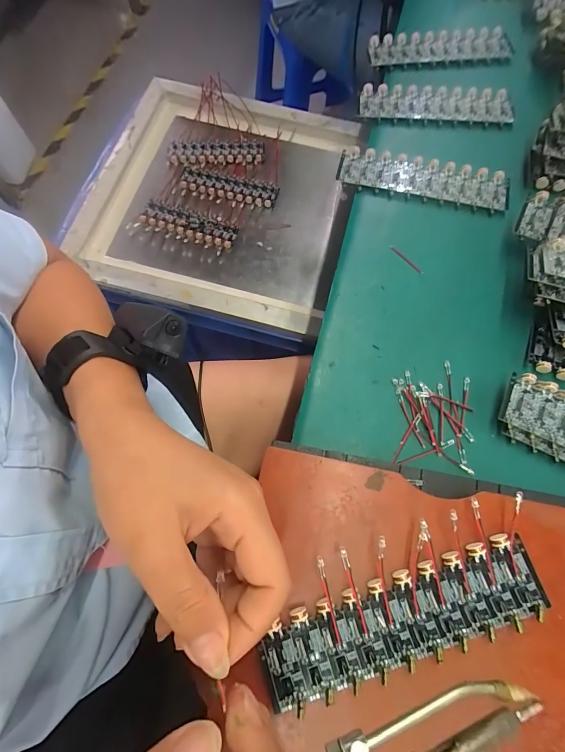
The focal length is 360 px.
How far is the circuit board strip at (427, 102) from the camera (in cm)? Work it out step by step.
Opposite edges: (358, 100), (512, 107)
Actual span ≈ 16.4 cm
Span in pixels = √((512 − 358)² + (107 − 100)²) = 154 px
Distance from the camera = focal length × actual span / span in pixels = 360 × 16.4 / 154 = 38.3 cm
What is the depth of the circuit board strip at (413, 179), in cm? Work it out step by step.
Opposite edges: (341, 163), (508, 194)
Actual span ≈ 16.8 cm
Span in pixels = √((508 − 341)² + (194 − 163)²) = 170 px
Distance from the camera = focal length × actual span / span in pixels = 360 × 16.8 / 170 = 35.6 cm
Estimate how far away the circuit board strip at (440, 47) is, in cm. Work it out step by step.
Opposite edges: (368, 51), (511, 44)
Actual span ≈ 16.4 cm
Span in pixels = √((511 − 368)² + (51 − 44)²) = 143 px
Distance from the camera = focal length × actual span / span in pixels = 360 × 16.4 / 143 = 41.3 cm
